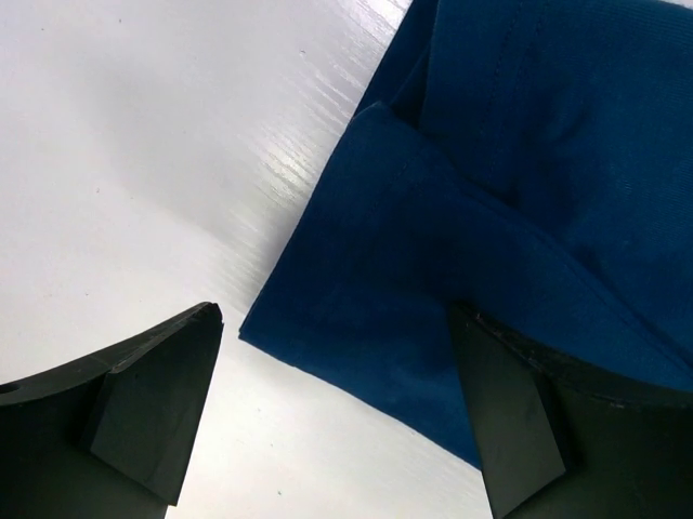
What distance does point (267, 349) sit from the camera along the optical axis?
171mm

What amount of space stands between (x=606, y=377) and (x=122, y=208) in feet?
0.601

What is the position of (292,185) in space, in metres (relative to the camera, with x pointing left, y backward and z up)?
(0.021, -0.158, 0.030)

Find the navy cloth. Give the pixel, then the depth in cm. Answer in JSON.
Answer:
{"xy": [487, 195], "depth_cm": 13.4}

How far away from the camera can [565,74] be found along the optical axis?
0.118 m

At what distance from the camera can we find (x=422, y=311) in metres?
0.155

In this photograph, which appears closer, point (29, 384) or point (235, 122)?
point (29, 384)

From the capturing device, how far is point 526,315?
0.479 feet

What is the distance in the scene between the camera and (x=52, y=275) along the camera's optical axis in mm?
205

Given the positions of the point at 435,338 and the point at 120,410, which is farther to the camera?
the point at 435,338

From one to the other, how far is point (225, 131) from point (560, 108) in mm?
112

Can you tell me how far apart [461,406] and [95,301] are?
0.583 ft

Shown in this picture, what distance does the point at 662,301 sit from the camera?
5.40 inches

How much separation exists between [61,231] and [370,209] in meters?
0.149

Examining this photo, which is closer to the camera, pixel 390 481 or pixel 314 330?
pixel 314 330

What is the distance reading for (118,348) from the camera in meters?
0.100

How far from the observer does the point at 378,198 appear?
0.457 ft

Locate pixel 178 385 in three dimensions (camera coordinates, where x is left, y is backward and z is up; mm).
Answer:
(47, -115, -33)
